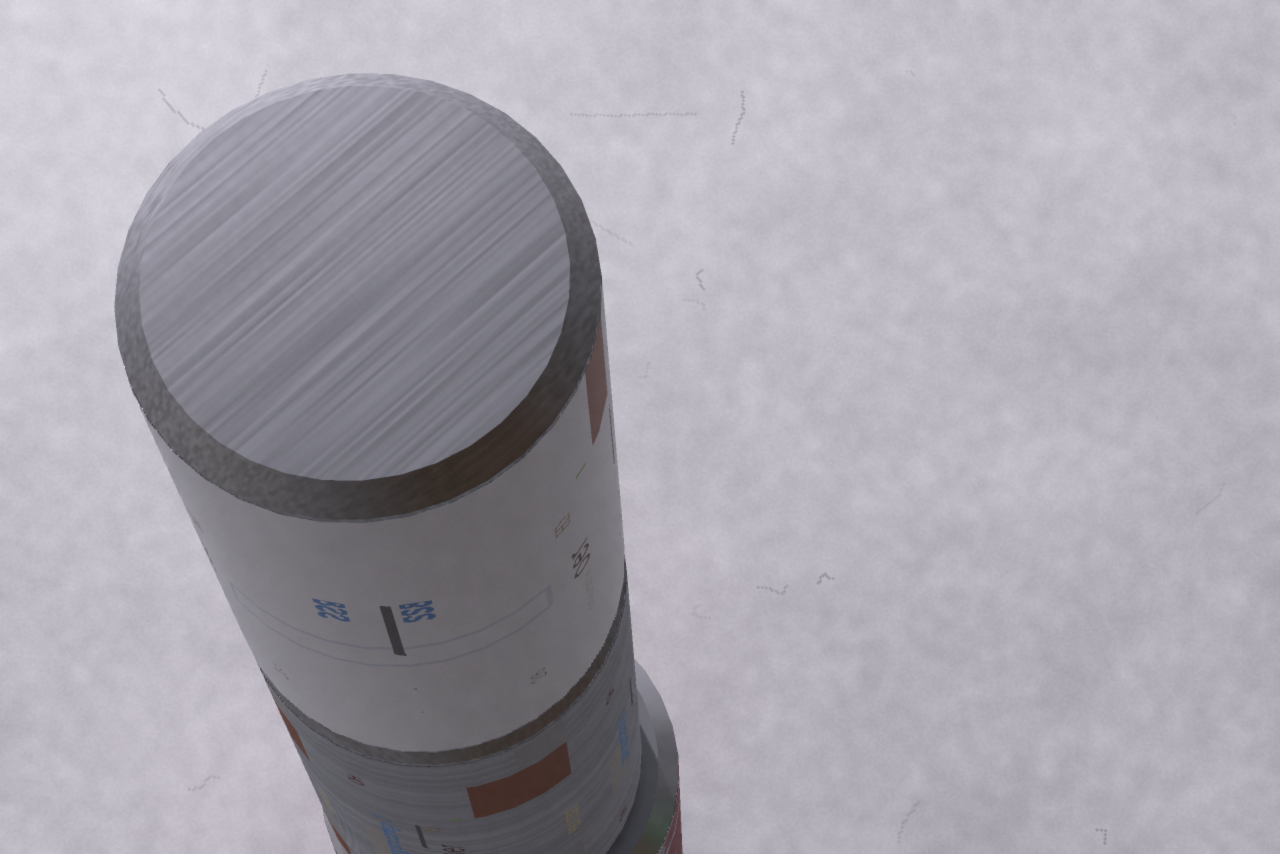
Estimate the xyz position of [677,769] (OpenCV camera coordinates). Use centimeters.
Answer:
(0.8, 7.0, 66.1)

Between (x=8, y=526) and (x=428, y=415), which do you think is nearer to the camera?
(x=428, y=415)

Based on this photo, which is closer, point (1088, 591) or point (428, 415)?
point (428, 415)

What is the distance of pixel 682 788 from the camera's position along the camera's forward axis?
769mm

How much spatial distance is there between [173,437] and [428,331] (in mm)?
37

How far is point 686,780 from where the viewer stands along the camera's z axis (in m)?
0.770

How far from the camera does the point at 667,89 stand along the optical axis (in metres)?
0.837

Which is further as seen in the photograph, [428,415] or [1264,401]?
[1264,401]

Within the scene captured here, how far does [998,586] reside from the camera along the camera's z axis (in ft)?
2.578

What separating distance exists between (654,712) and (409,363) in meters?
0.248

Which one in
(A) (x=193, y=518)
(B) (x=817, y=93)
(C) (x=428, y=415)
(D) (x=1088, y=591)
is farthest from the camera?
(B) (x=817, y=93)

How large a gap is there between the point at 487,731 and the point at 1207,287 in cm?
34.5

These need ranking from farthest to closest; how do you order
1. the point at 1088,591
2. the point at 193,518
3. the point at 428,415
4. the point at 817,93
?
1. the point at 817,93
2. the point at 1088,591
3. the point at 193,518
4. the point at 428,415

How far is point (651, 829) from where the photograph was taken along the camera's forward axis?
0.654m

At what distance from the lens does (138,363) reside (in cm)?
43.0

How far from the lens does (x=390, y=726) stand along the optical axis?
51.5 centimetres

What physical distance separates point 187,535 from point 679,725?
0.131m

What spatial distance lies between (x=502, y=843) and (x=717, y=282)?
25.6cm

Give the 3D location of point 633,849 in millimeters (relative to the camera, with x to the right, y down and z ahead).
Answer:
(-1, 86, 652)

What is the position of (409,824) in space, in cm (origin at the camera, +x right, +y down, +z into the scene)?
(-4.1, 7.1, 57.7)

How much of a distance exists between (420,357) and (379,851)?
0.670 feet

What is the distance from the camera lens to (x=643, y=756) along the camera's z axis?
65.9 centimetres

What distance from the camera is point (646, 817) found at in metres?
0.654
